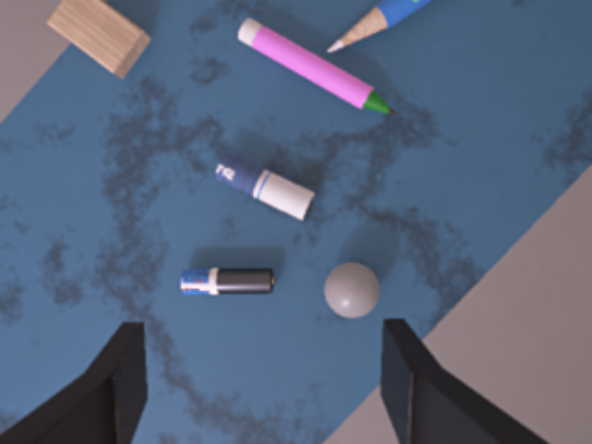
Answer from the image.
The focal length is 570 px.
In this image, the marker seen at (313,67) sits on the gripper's right.
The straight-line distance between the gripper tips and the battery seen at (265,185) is 0.24 meters.
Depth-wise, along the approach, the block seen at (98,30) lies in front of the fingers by 0.29 meters.
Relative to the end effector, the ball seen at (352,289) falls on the right.
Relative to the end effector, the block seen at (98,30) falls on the left.
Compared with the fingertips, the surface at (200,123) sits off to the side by 0.05 meters left.
